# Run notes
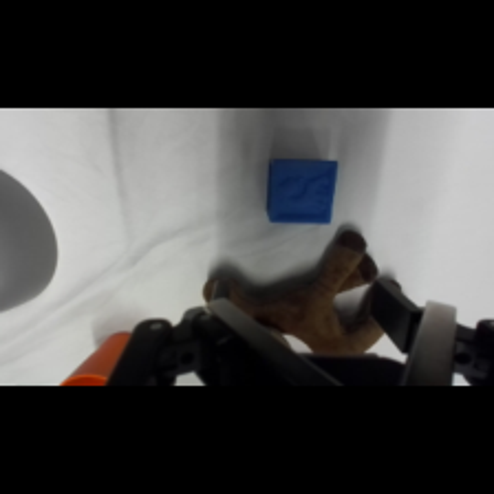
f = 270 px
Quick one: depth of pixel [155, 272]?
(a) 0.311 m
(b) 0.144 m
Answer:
a
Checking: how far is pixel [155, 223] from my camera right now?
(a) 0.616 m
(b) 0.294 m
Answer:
b
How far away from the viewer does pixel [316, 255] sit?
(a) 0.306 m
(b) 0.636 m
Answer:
a
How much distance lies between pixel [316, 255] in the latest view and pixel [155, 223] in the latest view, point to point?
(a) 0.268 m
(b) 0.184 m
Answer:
b
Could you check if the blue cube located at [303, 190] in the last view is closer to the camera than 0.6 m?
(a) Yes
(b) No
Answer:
a
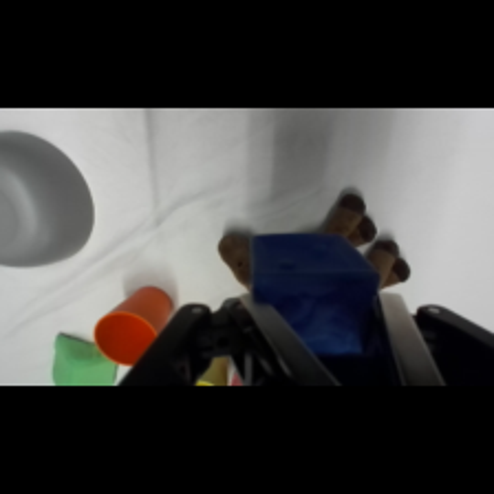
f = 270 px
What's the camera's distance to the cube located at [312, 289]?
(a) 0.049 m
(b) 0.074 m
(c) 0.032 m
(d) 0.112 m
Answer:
d
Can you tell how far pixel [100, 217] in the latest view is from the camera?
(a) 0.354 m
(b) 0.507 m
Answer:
a
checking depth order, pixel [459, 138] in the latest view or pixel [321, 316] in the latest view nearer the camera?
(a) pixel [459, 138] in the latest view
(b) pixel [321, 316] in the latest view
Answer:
b
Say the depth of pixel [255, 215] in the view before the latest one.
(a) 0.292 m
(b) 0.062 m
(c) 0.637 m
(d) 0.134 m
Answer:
a
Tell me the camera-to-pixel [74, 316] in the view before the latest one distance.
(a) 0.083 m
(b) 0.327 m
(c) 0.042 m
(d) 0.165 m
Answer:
b
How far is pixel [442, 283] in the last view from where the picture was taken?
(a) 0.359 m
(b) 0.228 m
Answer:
a
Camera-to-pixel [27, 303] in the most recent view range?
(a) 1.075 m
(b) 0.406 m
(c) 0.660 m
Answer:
b
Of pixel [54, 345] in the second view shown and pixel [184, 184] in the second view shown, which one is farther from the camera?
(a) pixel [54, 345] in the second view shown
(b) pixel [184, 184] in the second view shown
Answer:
a
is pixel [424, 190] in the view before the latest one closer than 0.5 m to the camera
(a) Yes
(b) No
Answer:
a
